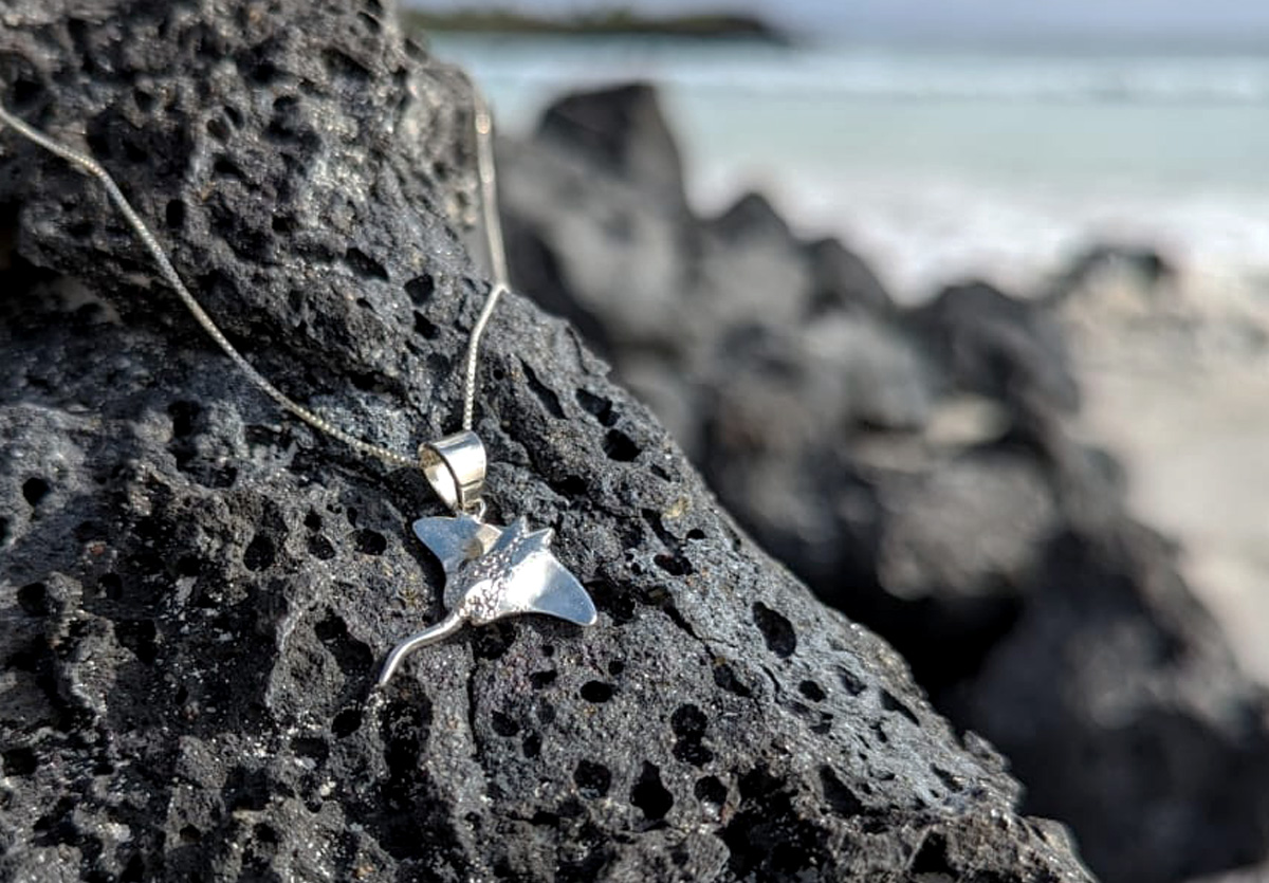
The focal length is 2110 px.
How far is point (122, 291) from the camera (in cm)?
23.1
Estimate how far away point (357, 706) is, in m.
0.203
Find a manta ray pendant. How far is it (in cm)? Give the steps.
Position in the image: (484, 556)
Edges: (434, 442), (510, 614)
Span in pixels = sqrt((510 - 434)^2 + (614 - 442)^2) = 188 px
True span ≈ 1.9 cm
Depth = focal length * true span / span in pixels = 2110 * 1.9 / 188 = 21.3 cm
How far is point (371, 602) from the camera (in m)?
0.209
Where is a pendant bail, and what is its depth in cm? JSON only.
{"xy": [456, 470], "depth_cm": 21.4}
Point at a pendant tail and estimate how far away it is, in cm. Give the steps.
Position in the image: (418, 643)
Edges: (374, 685), (458, 614)
Span in pixels = sqrt((458 - 374)^2 + (685 - 614)^2) = 110 px
True span ≈ 1.1 cm
Depth = focal length * true span / span in pixels = 2110 * 1.1 / 110 = 21.1 cm
